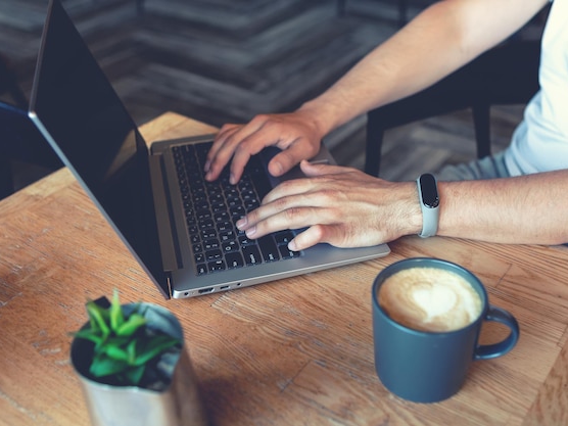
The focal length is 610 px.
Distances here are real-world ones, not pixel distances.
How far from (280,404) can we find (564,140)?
725 millimetres

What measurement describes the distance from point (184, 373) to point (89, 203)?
473 millimetres

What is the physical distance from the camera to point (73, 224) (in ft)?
2.79

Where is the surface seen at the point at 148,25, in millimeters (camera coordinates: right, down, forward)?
(-826, -1147, 3716)

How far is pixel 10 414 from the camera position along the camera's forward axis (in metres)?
0.59

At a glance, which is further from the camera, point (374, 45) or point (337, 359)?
point (374, 45)

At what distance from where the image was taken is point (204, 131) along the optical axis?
3.58ft

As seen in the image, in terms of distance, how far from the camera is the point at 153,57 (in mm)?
3298

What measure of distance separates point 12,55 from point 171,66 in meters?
0.91

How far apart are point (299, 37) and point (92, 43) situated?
3.90 ft

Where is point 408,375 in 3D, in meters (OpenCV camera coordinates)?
(0.11, 0.15, 0.56)

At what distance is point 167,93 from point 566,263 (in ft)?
8.04

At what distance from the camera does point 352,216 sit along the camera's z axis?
2.61ft

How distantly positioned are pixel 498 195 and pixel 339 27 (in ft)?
9.73

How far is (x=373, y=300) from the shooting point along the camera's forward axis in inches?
21.3

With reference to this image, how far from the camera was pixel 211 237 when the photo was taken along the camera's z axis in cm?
79

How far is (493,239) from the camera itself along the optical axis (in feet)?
2.57

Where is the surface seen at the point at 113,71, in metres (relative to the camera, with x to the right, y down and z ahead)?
(-0.89, -0.74, 3.18)

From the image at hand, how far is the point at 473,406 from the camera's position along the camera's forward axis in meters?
0.58

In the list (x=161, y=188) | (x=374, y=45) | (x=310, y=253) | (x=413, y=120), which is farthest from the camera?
(x=374, y=45)

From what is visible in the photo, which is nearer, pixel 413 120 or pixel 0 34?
pixel 413 120

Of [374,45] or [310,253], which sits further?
[374,45]

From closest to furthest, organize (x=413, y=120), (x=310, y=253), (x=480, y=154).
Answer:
(x=310, y=253)
(x=413, y=120)
(x=480, y=154)
